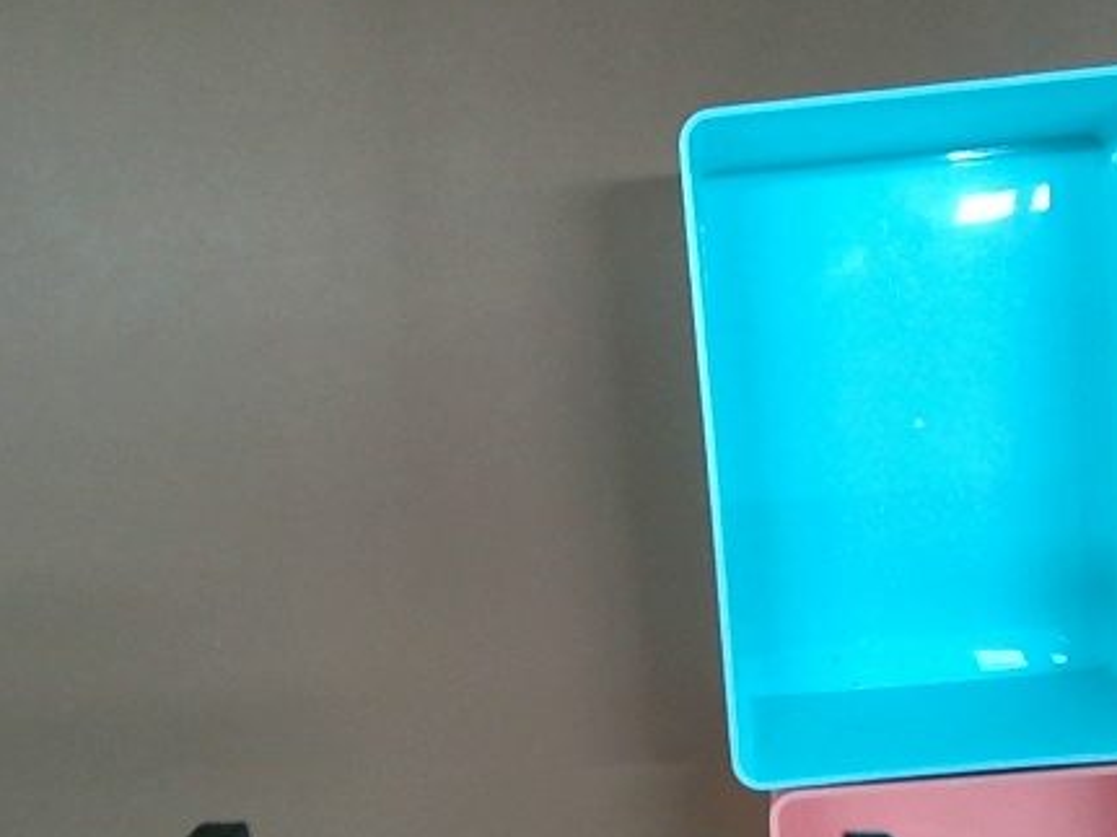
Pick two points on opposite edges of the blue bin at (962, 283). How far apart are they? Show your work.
Actual size ≈ 31.6 cm
Edge pixels: (949, 85), (1007, 767)
Size in pixels = √((1007 - 949)² + (767 - 85)²) = 684 px
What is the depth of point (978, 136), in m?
0.51
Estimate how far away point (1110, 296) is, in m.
0.54
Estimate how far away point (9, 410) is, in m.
0.57
